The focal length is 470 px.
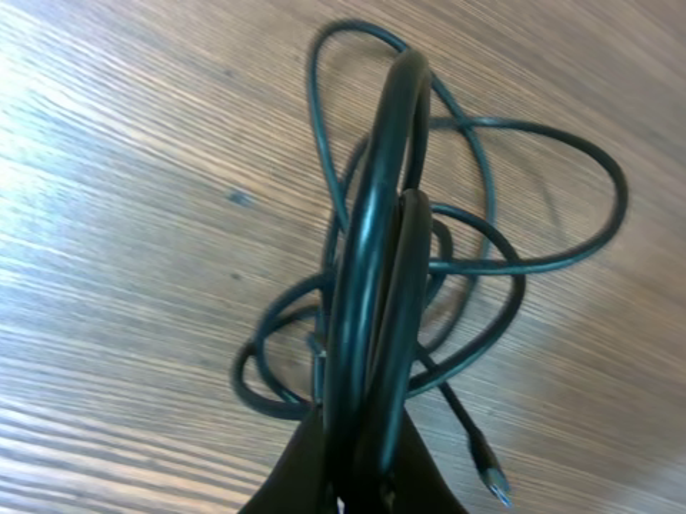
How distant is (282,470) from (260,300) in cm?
17.2

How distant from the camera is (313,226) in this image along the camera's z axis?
24.4cm

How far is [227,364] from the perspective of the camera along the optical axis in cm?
22.7

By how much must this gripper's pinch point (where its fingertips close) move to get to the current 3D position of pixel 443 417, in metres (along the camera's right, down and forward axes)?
(0.055, 0.058, 0.166)

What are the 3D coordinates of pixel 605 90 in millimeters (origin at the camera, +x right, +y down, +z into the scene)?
(184, -117, 315)

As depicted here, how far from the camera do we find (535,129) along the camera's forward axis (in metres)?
0.292

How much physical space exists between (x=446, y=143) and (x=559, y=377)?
164 mm

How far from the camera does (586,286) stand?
30.0cm

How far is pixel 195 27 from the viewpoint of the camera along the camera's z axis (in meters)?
0.231

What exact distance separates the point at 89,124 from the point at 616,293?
0.328 metres

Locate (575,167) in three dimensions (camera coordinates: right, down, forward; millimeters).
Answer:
(155, -60, 303)

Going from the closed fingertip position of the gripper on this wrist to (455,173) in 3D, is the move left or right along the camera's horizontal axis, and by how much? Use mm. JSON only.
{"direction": "right", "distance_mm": 64}

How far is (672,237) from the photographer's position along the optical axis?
12.92 inches

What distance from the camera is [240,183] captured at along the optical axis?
0.233 metres

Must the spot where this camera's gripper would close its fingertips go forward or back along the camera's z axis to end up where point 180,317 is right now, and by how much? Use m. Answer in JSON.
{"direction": "forward", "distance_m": 0.126}

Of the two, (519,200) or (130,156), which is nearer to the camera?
(130,156)

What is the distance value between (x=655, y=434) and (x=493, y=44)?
287 mm

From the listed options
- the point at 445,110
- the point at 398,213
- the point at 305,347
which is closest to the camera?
the point at 398,213

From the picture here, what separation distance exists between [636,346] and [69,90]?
368 millimetres

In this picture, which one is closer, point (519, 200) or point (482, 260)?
point (482, 260)

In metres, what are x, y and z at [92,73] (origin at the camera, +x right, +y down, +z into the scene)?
(-0.115, -0.084, 0.215)

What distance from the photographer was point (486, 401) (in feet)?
0.889

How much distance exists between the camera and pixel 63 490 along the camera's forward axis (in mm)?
203

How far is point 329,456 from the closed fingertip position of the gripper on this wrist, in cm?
2.3

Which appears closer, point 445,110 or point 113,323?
point 113,323

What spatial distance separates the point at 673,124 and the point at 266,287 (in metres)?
0.326

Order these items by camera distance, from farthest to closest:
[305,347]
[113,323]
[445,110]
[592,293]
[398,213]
[592,293] > [445,110] > [305,347] > [113,323] > [398,213]
